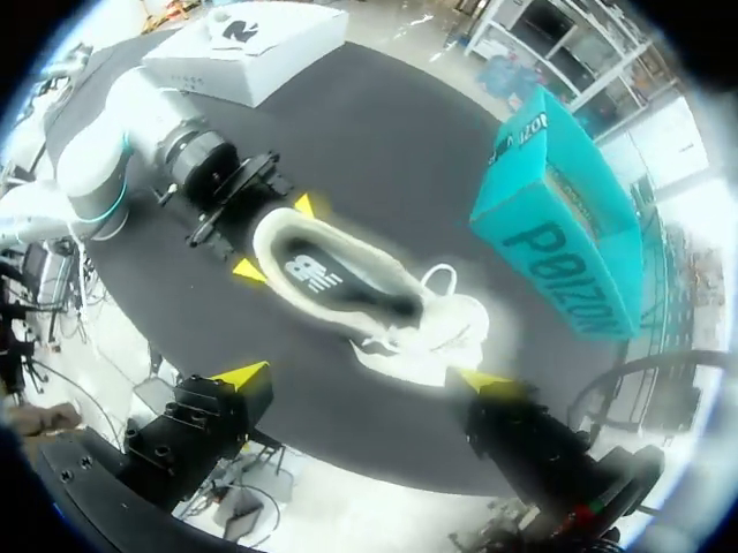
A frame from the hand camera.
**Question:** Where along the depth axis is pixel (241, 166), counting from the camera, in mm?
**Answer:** Pixel (241, 166) sits about 228 mm away.

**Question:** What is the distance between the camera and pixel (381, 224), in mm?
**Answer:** Roughly 310 mm from the viewpoint.

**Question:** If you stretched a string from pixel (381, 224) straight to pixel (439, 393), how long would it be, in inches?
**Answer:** Close to 10 in.

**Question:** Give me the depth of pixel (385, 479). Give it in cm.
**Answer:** 27 cm or so.

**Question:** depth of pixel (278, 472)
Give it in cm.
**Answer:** Close to 72 cm.

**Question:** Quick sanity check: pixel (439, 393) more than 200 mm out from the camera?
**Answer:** Yep

